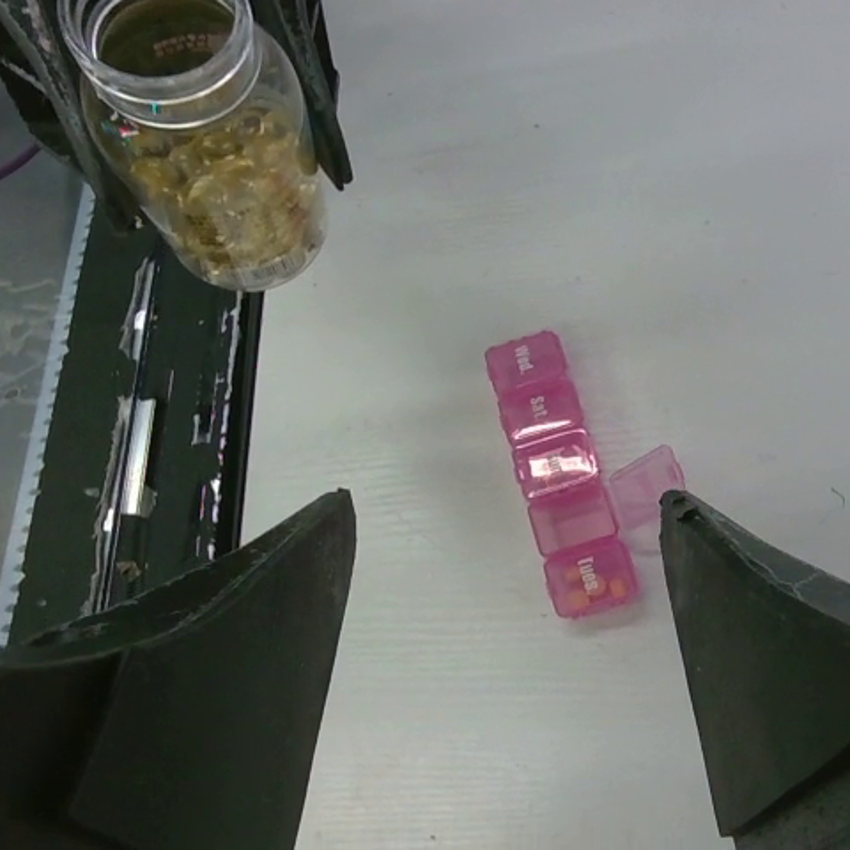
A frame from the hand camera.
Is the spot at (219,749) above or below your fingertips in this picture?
In the picture, the spot at (219,749) is below the fingertips.
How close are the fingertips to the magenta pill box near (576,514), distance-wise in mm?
The straight-line distance between the gripper tips and the magenta pill box near (576,514) is 178 mm.
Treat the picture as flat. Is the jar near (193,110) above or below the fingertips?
The jar near (193,110) appears above the fingertips in the picture.
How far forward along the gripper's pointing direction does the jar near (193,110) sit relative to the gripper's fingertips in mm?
Along the gripper's pointing direction, the jar near (193,110) lies ahead of the fingertips by 65 mm.
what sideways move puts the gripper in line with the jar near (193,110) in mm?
I need to move sideways to line up with the jar near (193,110), and the move is 67 mm left.
